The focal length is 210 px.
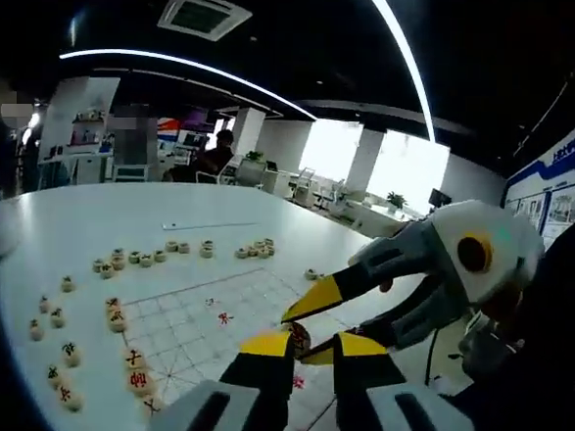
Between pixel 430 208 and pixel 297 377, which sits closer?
pixel 297 377

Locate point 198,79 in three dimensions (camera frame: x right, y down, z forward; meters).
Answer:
(-2.204, -3.311, 3.848)

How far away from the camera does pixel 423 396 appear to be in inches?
1.40

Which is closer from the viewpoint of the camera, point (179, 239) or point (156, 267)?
point (156, 267)

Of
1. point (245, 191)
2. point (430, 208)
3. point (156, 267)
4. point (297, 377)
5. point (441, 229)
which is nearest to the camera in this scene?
point (441, 229)

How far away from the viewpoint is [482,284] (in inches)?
3.17

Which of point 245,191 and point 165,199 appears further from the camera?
point 245,191

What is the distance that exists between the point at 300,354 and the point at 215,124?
3276mm

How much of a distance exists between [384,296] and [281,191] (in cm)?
412.3

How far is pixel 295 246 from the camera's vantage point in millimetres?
545

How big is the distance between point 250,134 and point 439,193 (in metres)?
5.379

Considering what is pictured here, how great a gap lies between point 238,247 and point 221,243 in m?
0.040

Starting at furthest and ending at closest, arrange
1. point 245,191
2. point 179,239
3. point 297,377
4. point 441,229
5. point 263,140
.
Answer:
point 263,140 → point 245,191 → point 179,239 → point 297,377 → point 441,229

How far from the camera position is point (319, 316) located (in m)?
0.285

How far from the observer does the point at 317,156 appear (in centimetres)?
540.9

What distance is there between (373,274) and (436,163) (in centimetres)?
473.7

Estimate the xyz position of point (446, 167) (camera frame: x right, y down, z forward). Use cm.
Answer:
(330.8, -116.2, 336.3)

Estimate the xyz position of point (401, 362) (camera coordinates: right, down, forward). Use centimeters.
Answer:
(15.7, 20.5, 20.2)

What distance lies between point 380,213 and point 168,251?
216.2 cm

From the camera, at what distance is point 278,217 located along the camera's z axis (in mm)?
770

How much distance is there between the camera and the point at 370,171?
4542 mm

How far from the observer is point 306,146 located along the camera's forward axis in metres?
5.620

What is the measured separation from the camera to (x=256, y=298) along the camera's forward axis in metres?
0.296
